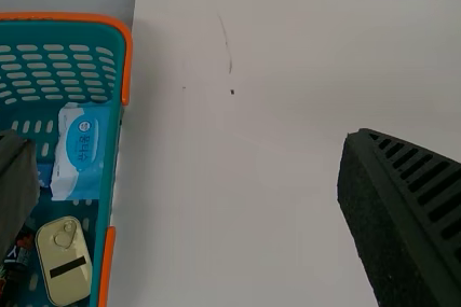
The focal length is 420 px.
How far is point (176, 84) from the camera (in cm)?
50.9
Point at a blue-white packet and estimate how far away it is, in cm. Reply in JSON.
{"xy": [83, 124], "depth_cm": 57.8}
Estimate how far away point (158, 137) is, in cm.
47.8
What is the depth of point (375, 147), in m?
0.104
